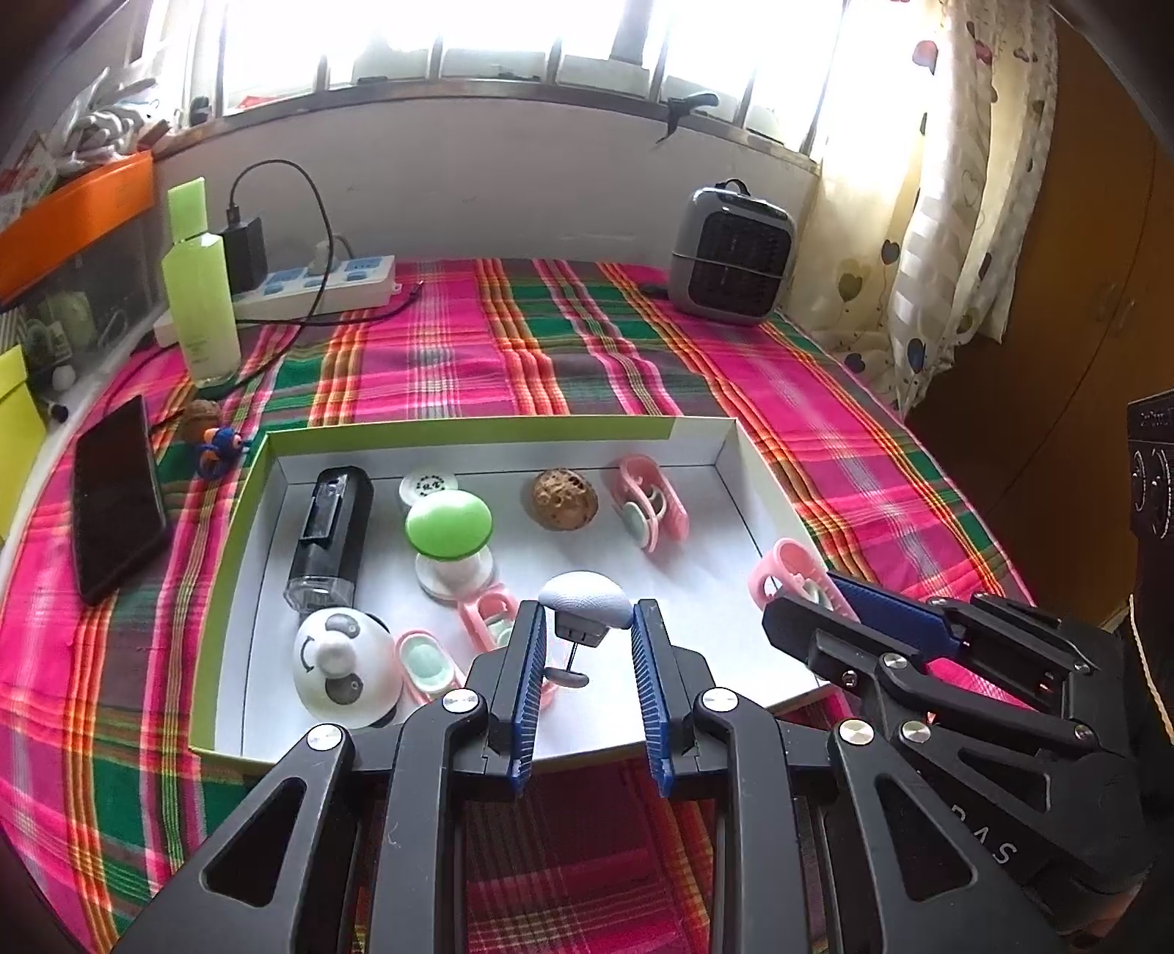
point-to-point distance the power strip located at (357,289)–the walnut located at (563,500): 29.1 cm.
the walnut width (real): 3.1 cm.
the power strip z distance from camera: 32.2 cm.
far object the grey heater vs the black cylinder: The grey heater.
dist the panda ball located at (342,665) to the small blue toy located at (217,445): 15.9 cm.
